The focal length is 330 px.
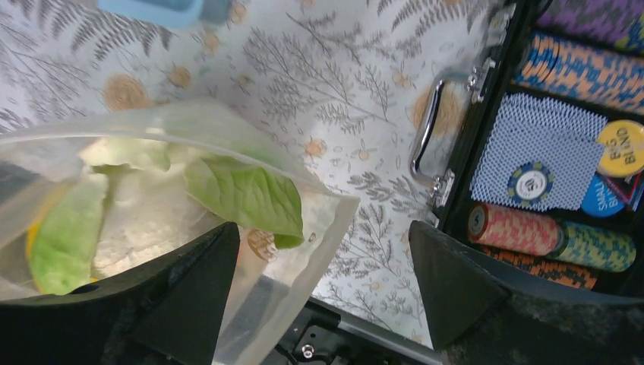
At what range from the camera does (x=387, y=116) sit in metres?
0.308

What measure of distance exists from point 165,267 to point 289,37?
0.250m

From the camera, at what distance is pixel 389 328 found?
0.382 m

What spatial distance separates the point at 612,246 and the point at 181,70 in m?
0.426

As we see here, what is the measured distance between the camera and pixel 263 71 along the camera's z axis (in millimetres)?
297

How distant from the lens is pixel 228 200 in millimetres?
158

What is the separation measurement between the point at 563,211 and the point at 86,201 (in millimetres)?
375

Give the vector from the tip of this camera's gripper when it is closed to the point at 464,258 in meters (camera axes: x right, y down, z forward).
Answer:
(0.042, 0.003, -0.053)

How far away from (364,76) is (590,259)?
26.9 centimetres

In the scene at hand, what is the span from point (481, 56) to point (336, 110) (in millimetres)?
138

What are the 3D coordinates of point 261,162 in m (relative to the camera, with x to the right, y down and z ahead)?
(-0.031, -0.012, 0.160)

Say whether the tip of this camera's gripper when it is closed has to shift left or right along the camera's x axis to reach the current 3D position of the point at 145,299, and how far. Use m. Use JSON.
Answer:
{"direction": "left", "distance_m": 0.040}

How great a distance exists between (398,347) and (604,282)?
22.2 cm

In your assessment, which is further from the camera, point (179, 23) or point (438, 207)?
point (438, 207)

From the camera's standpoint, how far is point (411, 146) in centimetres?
31.6

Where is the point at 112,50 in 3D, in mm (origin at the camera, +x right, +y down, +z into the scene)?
(-191, -122, 292)

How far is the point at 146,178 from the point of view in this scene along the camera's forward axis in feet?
0.515

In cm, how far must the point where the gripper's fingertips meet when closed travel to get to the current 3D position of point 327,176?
17.9

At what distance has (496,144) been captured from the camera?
0.940ft

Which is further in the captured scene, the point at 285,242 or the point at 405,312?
the point at 405,312

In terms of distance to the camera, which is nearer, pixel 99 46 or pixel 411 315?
pixel 99 46

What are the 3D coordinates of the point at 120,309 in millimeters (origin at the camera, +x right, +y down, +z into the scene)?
(-41, 25, 66)

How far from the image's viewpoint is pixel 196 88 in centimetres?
30.1

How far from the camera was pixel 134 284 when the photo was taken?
0.076 m

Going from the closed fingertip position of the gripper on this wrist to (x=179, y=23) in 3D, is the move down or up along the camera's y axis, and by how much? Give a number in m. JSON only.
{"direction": "up", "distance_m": 0.123}

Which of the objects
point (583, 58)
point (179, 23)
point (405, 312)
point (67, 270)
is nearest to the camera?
point (67, 270)

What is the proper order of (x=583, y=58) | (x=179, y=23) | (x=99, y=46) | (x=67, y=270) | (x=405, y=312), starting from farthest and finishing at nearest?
(x=405, y=312) > (x=99, y=46) > (x=583, y=58) > (x=179, y=23) > (x=67, y=270)
